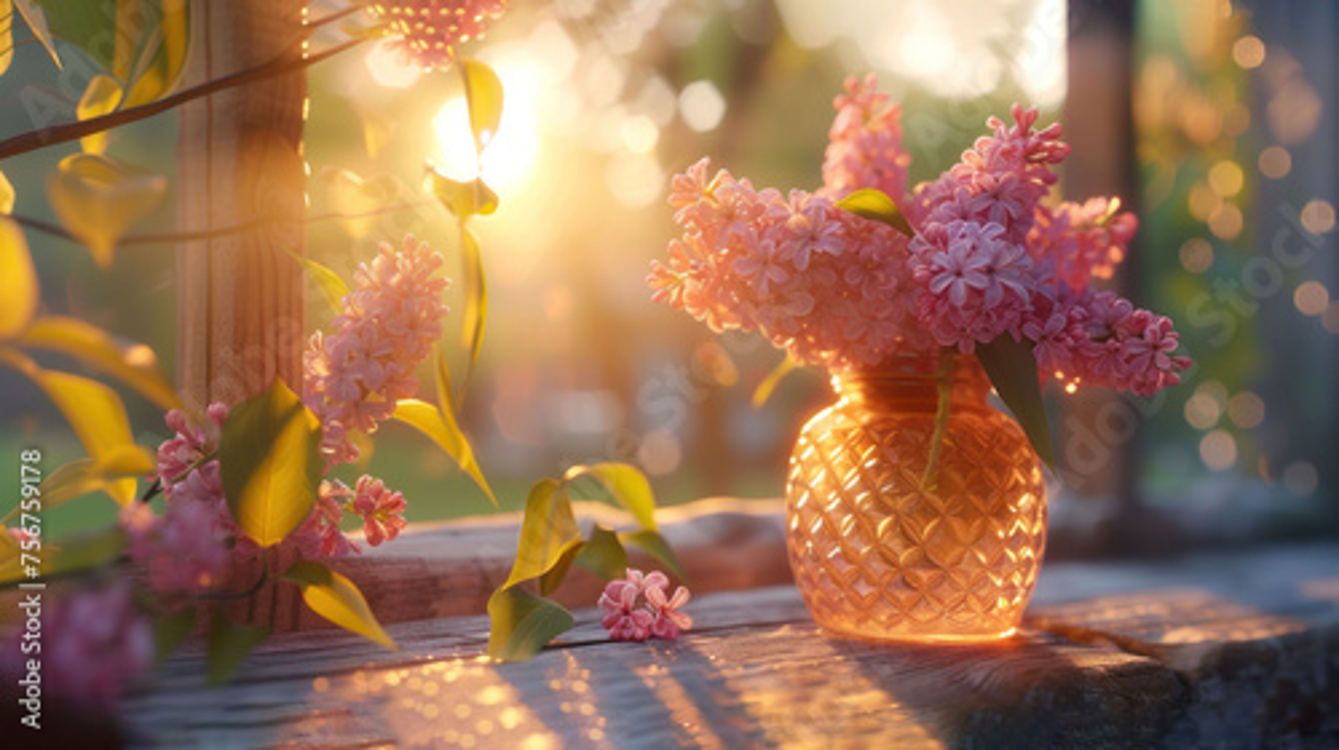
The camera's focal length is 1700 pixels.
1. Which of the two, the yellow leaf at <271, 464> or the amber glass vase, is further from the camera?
amber glass vase
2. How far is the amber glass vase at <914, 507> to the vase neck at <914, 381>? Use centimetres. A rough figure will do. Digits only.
7
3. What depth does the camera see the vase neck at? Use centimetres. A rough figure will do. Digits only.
90
